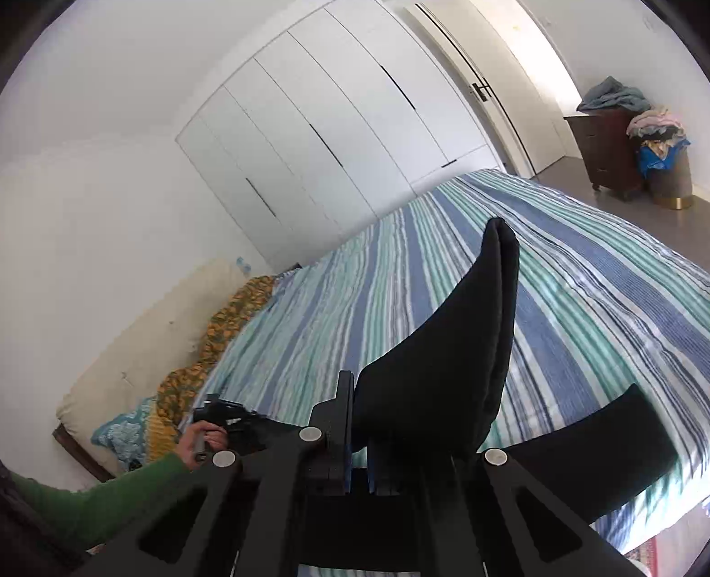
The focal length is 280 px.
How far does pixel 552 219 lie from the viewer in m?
0.604

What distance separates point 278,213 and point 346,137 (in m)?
0.956

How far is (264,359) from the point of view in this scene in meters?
1.026

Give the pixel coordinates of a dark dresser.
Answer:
(606, 148)

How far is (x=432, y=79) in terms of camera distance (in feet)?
5.913

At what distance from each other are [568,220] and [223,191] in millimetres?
2820

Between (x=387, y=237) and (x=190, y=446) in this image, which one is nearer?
(x=190, y=446)

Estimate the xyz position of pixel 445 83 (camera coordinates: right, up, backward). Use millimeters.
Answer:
(752, 1748, -1801)

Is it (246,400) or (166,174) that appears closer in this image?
(246,400)

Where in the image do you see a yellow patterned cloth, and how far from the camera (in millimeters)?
[221, 329], 1435 millimeters

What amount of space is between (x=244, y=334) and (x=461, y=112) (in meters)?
2.330

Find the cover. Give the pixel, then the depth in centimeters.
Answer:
(579, 285), 39.1 centimeters

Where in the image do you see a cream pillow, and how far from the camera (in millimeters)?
(144, 343), 1138 millimeters

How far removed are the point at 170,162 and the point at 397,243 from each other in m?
2.434

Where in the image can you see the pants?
(461, 353)

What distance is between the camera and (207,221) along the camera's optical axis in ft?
7.461

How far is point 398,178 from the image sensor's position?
2263 millimetres

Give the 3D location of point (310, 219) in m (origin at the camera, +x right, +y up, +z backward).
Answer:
(-0.417, 0.648, -2.540)

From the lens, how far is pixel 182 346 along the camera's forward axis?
4.325 feet

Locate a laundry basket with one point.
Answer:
(665, 175)

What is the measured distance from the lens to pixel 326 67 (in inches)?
72.78

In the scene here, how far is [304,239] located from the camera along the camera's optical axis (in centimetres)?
264.3

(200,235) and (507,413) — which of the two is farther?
(200,235)
